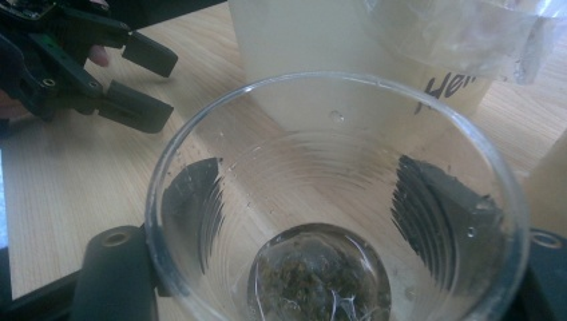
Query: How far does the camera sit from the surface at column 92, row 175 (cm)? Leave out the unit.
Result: 20.0
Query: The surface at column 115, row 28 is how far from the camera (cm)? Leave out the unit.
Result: 22.5
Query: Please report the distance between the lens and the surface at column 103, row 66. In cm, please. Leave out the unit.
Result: 24.9
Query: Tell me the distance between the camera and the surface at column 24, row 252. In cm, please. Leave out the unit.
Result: 16.3
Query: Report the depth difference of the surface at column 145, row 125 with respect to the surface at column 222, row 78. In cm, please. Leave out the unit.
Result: -8.2
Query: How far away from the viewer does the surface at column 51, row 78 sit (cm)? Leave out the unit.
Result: 16.5
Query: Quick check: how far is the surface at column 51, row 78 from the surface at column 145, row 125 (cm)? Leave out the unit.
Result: 5.5
